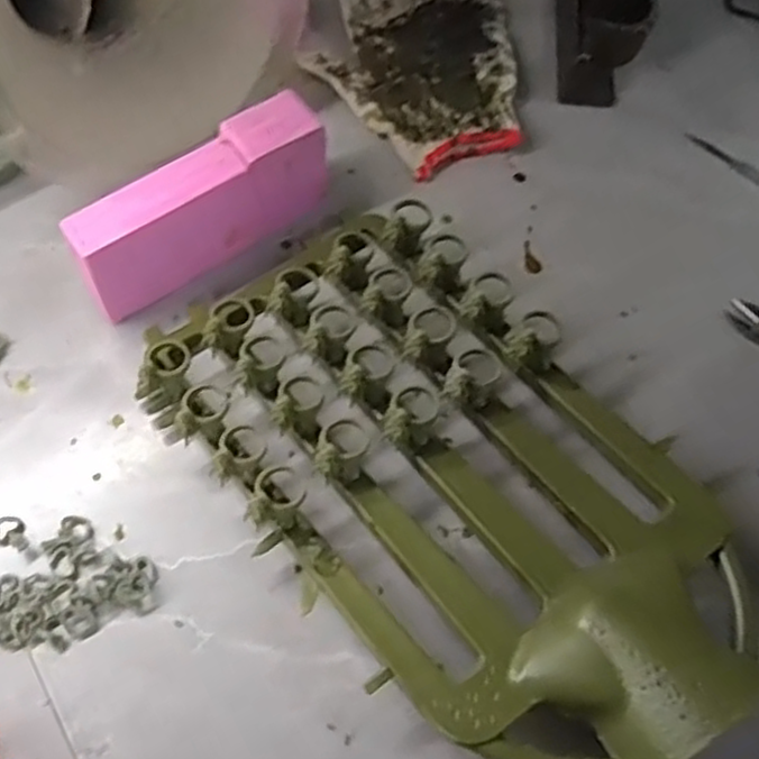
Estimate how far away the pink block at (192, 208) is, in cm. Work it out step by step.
Edge pixels: (84, 274), (325, 135)
Physical span ~ 16.9 cm
Span in the image = sqrt((325 - 84)**2 + (274 - 135)**2) = 278 px
Focal length ~ 800 px
Distance from the camera = focal length * physical span / span in the image = 800 * 16.9 / 278 = 48.6 cm
